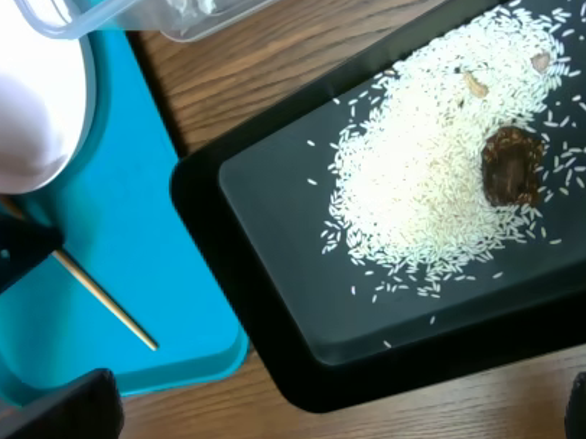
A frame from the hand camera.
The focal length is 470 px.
What side-to-side motion aligns the claw with the black tray at (580, 292), in cm? Roughly is fine. Answer: right: 14
Looking at this photo, what's the depth of the black tray at (580, 292), in cm? Roughly is fine. Leave out the unit. Answer: 27
